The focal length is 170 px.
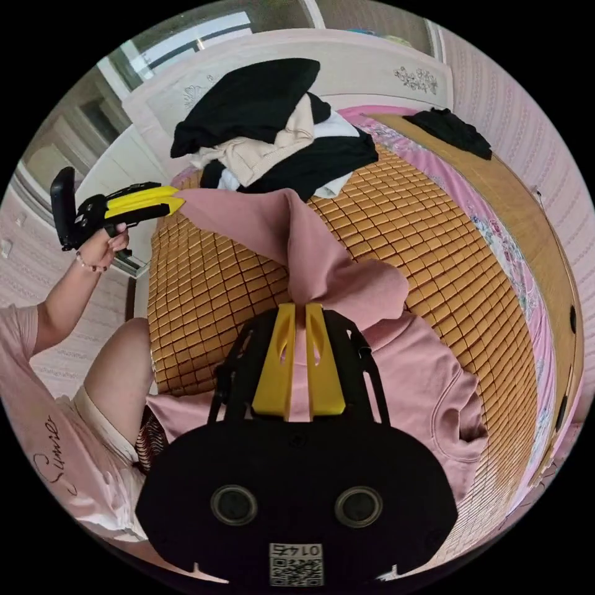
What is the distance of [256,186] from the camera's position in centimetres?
24.7

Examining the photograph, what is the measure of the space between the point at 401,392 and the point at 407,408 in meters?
0.028

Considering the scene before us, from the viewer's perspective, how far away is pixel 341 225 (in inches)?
11.54

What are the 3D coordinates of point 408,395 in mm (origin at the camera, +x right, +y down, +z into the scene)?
(152, 127, 192)

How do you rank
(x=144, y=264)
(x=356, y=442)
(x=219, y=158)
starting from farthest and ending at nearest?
(x=144, y=264) > (x=219, y=158) > (x=356, y=442)

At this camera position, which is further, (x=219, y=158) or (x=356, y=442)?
(x=219, y=158)

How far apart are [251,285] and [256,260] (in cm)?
4.8

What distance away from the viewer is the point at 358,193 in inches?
12.29

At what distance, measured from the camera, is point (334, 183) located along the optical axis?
285mm

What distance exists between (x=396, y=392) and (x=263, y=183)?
1.227ft

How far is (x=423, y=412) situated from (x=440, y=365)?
7.3 centimetres

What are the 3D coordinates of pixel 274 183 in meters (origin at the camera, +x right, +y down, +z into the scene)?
(-0.040, -0.201, 0.248)

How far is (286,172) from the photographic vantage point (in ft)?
0.782

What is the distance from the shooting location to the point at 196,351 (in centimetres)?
27.2

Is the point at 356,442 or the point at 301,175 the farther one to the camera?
the point at 301,175

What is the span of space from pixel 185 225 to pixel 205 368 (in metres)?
0.368

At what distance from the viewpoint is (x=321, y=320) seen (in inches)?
3.92

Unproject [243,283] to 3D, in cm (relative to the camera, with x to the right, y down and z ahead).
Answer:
(-9.6, -3.5, 29.3)

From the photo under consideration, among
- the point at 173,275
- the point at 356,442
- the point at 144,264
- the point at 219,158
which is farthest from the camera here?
the point at 144,264

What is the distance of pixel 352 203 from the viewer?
305mm

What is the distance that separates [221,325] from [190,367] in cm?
10.2

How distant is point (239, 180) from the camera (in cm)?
22.3
